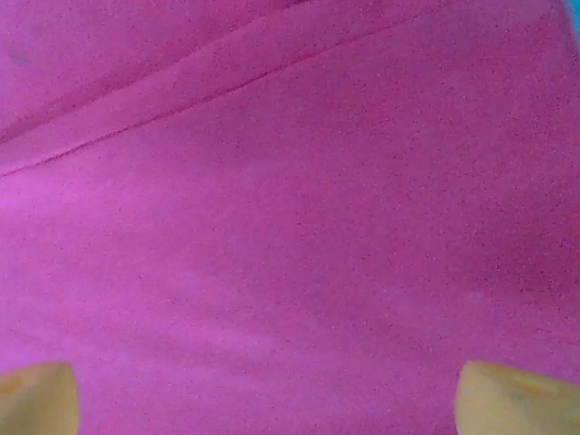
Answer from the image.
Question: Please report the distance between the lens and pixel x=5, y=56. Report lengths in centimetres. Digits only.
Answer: 12.9

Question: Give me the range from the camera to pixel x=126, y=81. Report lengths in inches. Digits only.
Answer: 4.9

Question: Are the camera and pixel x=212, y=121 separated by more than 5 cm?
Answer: yes

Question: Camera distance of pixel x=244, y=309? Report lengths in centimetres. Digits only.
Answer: 13.9

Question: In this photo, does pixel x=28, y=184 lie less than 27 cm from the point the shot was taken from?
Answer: yes

